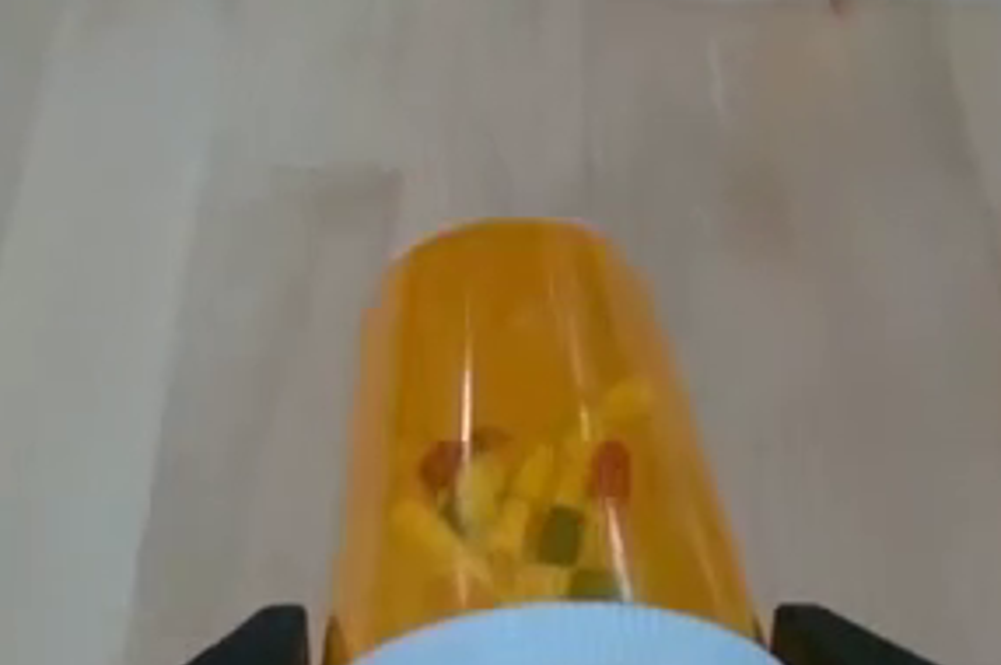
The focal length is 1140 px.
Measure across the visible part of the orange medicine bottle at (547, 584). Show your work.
Actual size ≈ 3.7 cm
Edges: (339, 552), (754, 616)
Apparent size = sqrt((754 - 339)^2 + (616 - 552)^2) = 420 px
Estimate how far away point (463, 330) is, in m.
0.117
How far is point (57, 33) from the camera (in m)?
0.301
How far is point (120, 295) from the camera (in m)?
0.259
